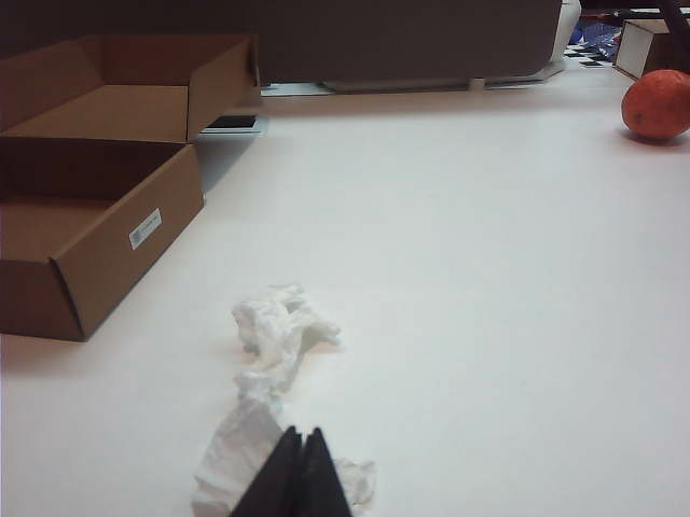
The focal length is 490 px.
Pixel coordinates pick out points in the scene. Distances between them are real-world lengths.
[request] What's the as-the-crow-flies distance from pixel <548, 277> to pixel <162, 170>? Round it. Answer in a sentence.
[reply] Measured point to point, pixel <548, 277> and pixel <162, 170> are 30 cm apart.
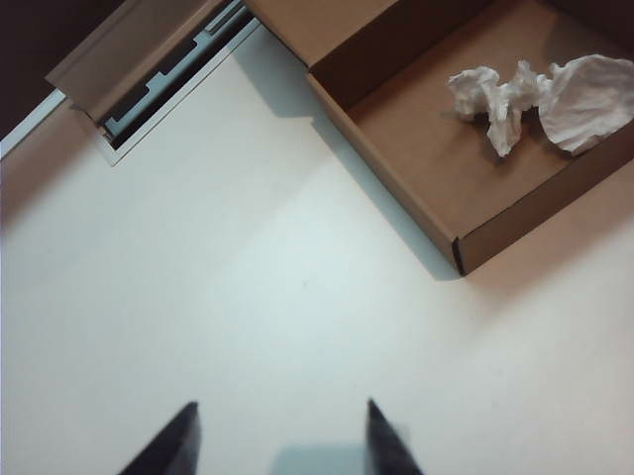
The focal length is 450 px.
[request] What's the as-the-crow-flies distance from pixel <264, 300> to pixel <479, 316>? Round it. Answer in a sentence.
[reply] Measured point to point, pixel <264, 300> and pixel <479, 316> are 16 cm apart.
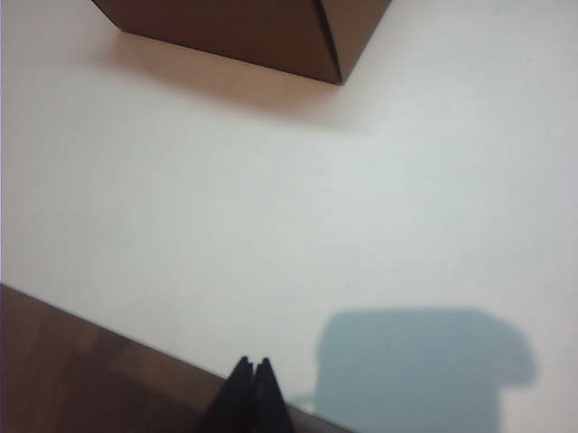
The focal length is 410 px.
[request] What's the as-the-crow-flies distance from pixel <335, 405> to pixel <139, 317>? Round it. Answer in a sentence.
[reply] Measured point to point, pixel <335, 405> and pixel <139, 317> are 11 cm apart.
